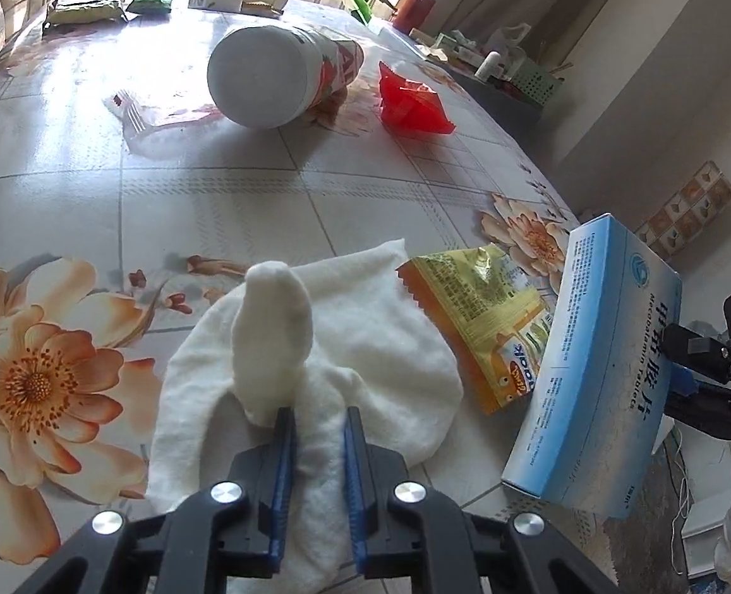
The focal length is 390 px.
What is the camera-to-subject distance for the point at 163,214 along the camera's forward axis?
0.159 m

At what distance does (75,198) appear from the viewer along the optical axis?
0.140m

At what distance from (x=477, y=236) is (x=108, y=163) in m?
0.235

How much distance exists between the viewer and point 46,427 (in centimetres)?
8.7

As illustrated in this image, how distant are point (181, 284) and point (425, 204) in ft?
0.559

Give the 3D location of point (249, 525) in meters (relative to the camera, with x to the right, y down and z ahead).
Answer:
(-0.022, 0.044, 0.064)

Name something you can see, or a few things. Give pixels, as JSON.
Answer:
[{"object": "white cloth", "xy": [318, 358]}]

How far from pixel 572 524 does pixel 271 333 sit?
0.604 ft

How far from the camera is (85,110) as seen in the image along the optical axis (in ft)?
0.577

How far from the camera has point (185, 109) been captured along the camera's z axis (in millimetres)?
213

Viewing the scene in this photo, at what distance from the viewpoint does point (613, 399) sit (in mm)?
144

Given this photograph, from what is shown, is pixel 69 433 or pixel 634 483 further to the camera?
pixel 634 483

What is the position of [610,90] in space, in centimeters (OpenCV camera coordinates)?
(87.6, -72.9, 101.7)

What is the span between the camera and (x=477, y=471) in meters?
0.154

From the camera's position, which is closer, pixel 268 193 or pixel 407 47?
pixel 268 193

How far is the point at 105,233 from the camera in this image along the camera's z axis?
13.8cm

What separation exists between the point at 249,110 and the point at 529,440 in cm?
21.9

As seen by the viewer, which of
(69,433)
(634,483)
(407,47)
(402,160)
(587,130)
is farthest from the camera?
(587,130)
